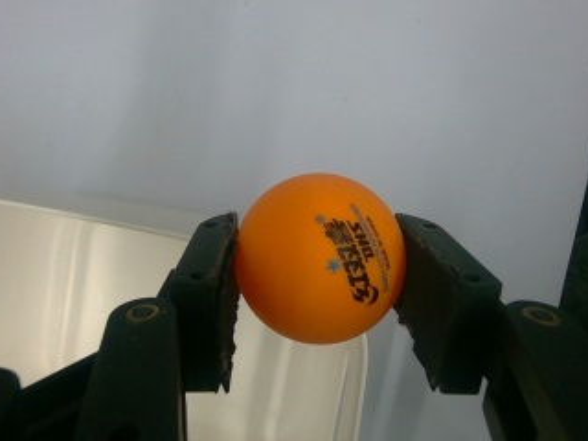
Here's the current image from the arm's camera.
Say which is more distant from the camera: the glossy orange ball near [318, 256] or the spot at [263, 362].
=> My answer is the spot at [263, 362].
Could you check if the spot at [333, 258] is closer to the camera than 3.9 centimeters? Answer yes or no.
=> No
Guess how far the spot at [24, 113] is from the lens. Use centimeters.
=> Maybe 33.0 centimeters.
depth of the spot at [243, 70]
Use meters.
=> That's 0.303 meters.
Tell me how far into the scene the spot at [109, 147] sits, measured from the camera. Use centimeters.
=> Estimated at 32.2 centimeters.
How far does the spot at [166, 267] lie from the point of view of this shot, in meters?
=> Depth: 0.319 meters.
